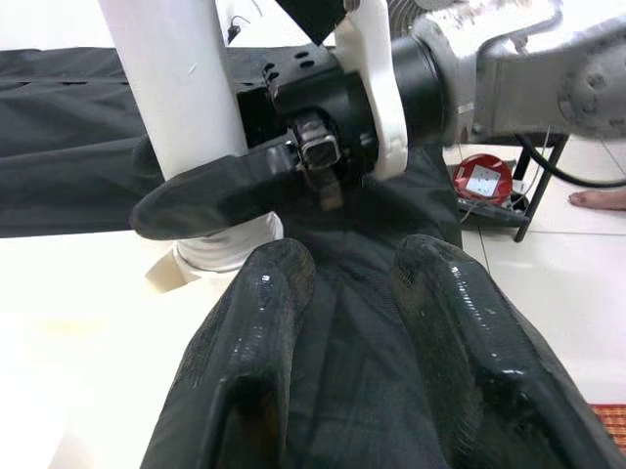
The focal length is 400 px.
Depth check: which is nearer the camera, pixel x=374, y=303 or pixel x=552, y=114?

pixel x=552, y=114

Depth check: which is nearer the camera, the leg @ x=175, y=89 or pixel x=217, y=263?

the leg @ x=175, y=89

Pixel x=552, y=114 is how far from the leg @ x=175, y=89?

14.7cm

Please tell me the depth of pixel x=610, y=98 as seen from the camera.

14.9cm

